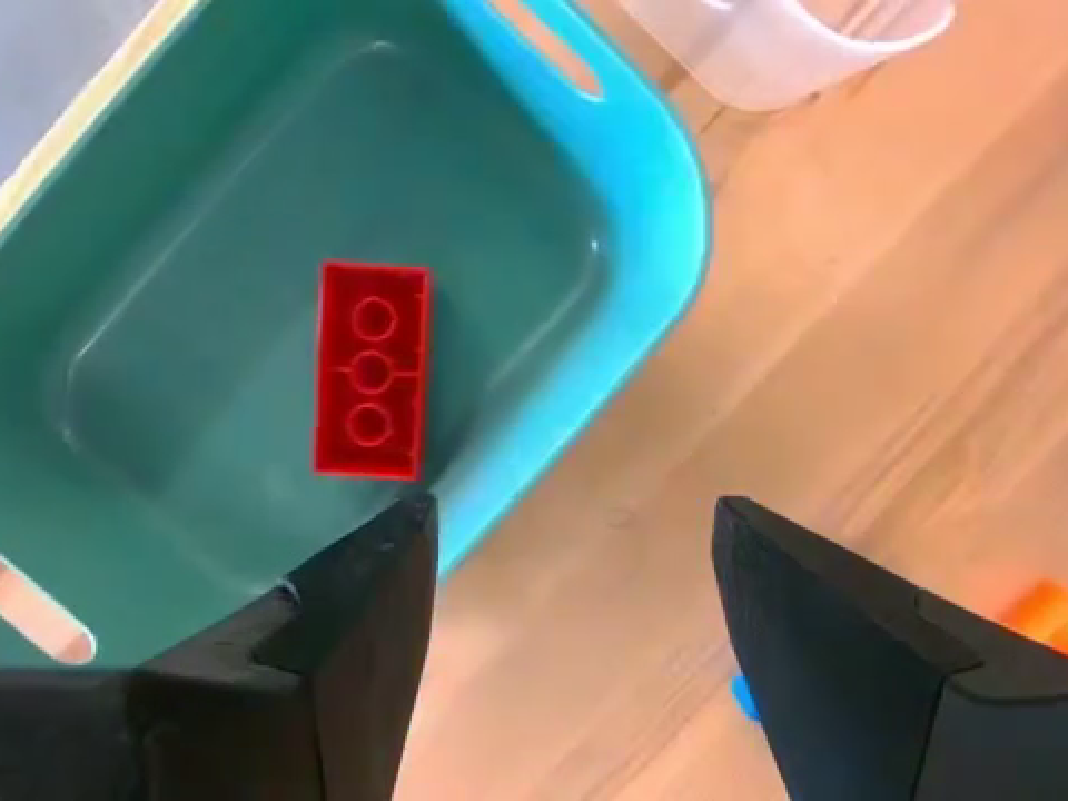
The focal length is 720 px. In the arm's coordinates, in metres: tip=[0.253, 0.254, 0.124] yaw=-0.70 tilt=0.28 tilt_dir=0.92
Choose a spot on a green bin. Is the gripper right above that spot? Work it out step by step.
Green bin: pixel (541, 134)
Where the gripper would land: (561, 435)
Gap right in the image ~ -0.007 m
Gap up in the image ~ 0.096 m
Image right, in the arm's axes = (cos(yaw), sin(yaw)) = (cos(-0.70), sin(-0.70)) = (0.765, -0.644)
Image up, in the arm's axes = (-sin(yaw), cos(yaw)) = (0.644, 0.765)
Move = gap right * image right + gap up * image up = -0.007 * (0.765, -0.644) + 0.096 * (0.644, 0.765) = (0.056, 0.078) m
Goal = tip + move = (0.253, 0.254) + (0.056, 0.078) = (0.309, 0.332) m
Length of the move = sqrt(0.056**2 + 0.078**2) = 0.096 m
Lined up (within 0.02 m)? 0.096 >= 0.02, so no
